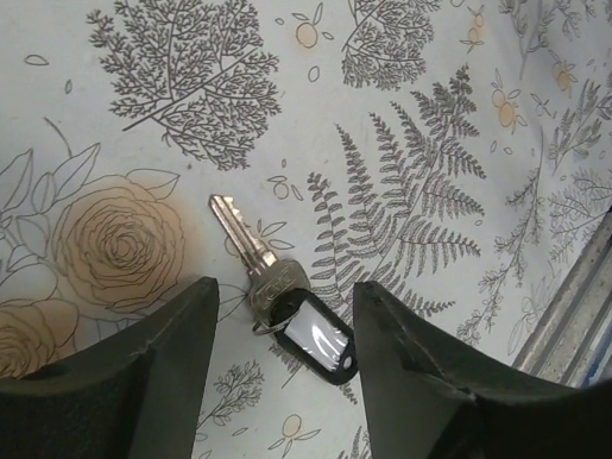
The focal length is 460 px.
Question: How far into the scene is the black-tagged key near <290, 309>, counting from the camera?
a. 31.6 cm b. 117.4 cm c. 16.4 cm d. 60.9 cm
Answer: c.

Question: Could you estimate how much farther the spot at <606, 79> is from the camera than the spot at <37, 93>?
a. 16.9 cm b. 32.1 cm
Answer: a.

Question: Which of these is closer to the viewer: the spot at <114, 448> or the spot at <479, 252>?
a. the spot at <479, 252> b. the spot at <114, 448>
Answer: b.

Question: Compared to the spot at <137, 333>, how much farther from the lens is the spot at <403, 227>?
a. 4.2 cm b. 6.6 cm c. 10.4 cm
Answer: c.

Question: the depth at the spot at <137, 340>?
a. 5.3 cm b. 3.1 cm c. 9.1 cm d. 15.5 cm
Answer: c.

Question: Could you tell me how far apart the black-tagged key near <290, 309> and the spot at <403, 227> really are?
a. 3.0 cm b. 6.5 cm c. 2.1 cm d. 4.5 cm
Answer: b.

